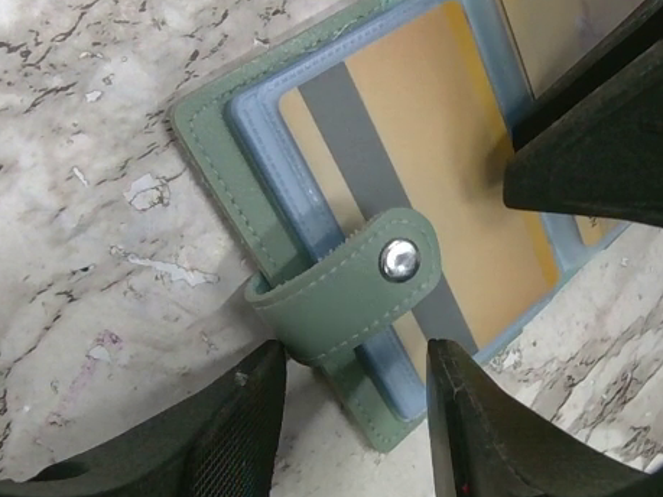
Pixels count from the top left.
Prompt: Give me the depth of point [494, 278]. [inches]
Response: 6.6 inches

Prompt: In this picture, how far from the camera is the striped card @ [447, 137] in inches?
Response: 6.2 inches

Prompt: is point [639, 325] nearer to camera compared to point [260, 341]
True or false?
Response: False

